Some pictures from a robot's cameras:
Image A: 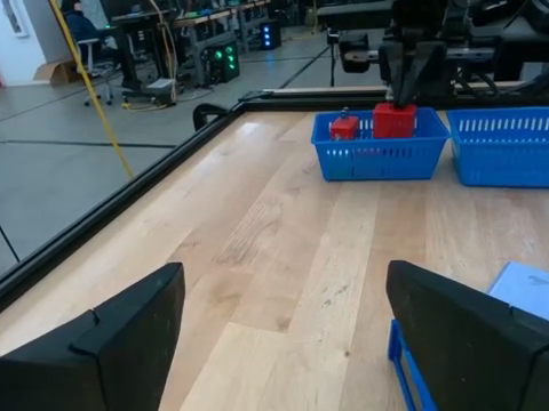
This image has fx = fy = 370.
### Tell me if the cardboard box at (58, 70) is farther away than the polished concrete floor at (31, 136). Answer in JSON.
{"value": true}

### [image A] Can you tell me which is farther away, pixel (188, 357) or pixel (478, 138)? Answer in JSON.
{"value": "pixel (478, 138)"}

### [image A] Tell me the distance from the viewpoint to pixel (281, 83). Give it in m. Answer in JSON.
{"value_m": 4.15}

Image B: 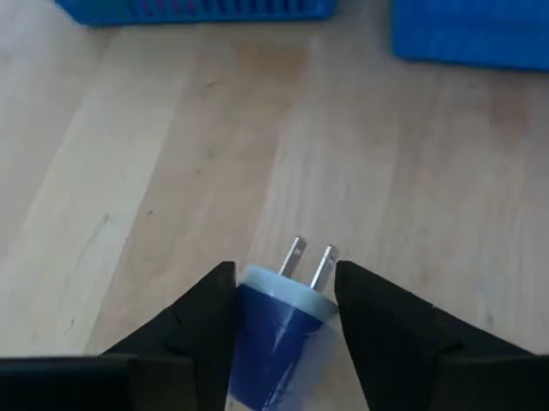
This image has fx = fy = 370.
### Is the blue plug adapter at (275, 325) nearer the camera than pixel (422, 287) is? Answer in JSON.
{"value": true}

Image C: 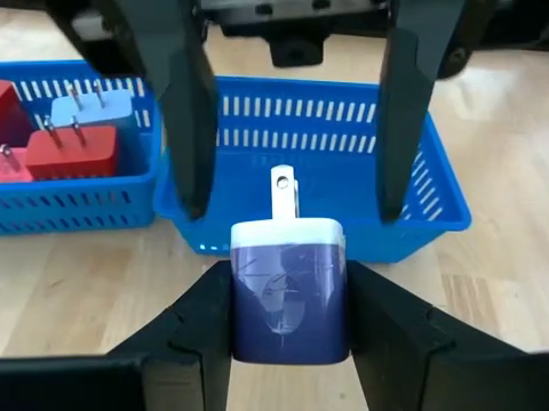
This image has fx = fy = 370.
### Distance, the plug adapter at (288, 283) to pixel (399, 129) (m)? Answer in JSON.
{"value_m": 0.05}

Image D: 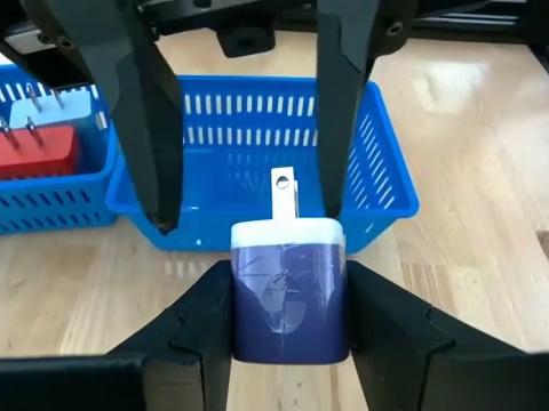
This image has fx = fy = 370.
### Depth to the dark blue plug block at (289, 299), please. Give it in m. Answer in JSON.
{"value_m": 0.09}

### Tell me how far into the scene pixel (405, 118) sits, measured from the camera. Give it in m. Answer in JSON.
{"value_m": 0.32}

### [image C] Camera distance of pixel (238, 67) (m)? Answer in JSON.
{"value_m": 0.34}

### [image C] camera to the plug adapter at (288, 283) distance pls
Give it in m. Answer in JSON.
{"value_m": 0.09}

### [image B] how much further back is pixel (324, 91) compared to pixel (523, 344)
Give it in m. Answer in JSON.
{"value_m": 0.03}

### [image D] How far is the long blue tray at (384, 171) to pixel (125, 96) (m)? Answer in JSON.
{"value_m": 0.15}

